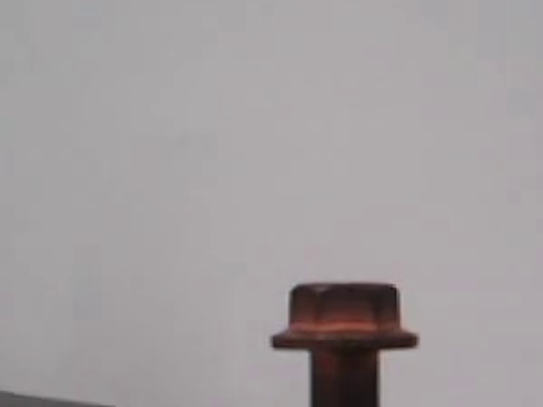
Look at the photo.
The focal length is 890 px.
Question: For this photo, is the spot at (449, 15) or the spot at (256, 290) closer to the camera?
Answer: the spot at (449, 15)

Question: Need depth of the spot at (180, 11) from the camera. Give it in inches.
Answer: about 40.2 inches

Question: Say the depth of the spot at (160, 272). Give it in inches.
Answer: about 41.4 inches

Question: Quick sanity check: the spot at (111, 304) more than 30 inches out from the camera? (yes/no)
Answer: yes

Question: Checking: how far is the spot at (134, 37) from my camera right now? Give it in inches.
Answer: about 41.7 inches

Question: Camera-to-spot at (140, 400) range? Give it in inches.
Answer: about 42.2 inches

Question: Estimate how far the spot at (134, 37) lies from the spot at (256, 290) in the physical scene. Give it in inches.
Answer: about 12.9 inches

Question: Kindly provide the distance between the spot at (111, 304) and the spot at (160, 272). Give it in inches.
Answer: about 3.4 inches

